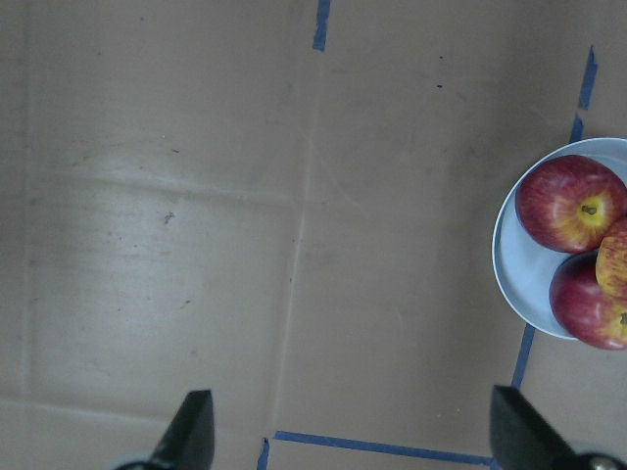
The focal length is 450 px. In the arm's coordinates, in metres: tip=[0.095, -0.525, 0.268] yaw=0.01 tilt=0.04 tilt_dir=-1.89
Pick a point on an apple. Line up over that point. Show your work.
Apple: at (571, 196)
Going straight down, the gripper lands at: (333, 260)
Offset right in the picture ≈ 0.178 m
Offset up in the picture ≈ 0.062 m
Picture right, in the arm's axes = (cos(yaw), sin(yaw)) = (cos(0.01), sin(0.01)) = (1.000, 0.010)
Picture up, in the arm's axes = (-sin(yaw), cos(yaw)) = (-0.010, 1.000)
Move = offset right * picture right + offset up * picture up = 0.178 * (1.000, 0.010) + 0.062 * (-0.010, 1.000) = (0.177, 0.064) m
Goal = tip + move = (0.095, -0.525) + (0.177, 0.064) = (0.272, -0.461) m
Distance to move = sqrt(0.177^2 + 0.064^2) = 0.188 m
Lined up to begin with (within 0.02 m)? 0.188 >= 0.02, so no
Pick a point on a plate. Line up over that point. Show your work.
Plate: at (525, 264)
Going straight down, the gripper lands at: (333, 260)
Offset right in the picture ≈ 0.178 m
Offset up in the picture ≈ -0.005 m
Picture right, in the arm's axes = (cos(yaw), sin(yaw)) = (cos(0.01), sin(0.01)) = (1.000, 0.010)
Picture up, in the arm's axes = (-sin(yaw), cos(yaw)) = (-0.010, 1.000)
Move = offset right * picture right + offset up * picture up = 0.178 * (1.000, 0.010) + (-0.005) * (-0.010, 1.000) = (0.178, -0.003) m
Goal = tip + move = (0.095, -0.525) + (0.178, -0.003) = (0.273, -0.528) m
Distance to move = sqrt(0.178^2 + (-0.003)^2) = 0.178 m
Lined up to begin with (within 0.02 m)? 0.178 >= 0.02, so no
